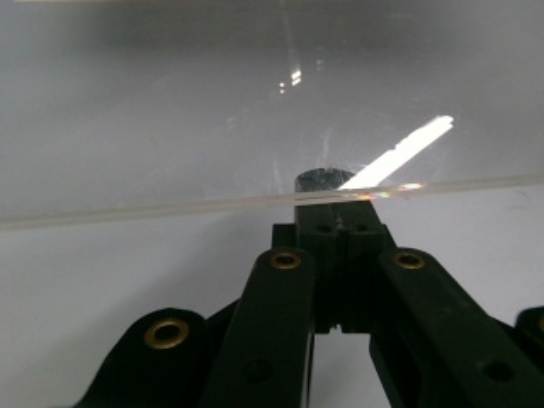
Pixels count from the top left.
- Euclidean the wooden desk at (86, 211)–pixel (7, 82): not in view
- distance from the dark round stud at (323, 179) to pixel (322, 354): 5.5 cm
- farthest of pixel (413, 128) and pixel (521, 267): pixel (413, 128)
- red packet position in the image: no red packet visible
- pixel (28, 390) camera distance: 9.6 cm
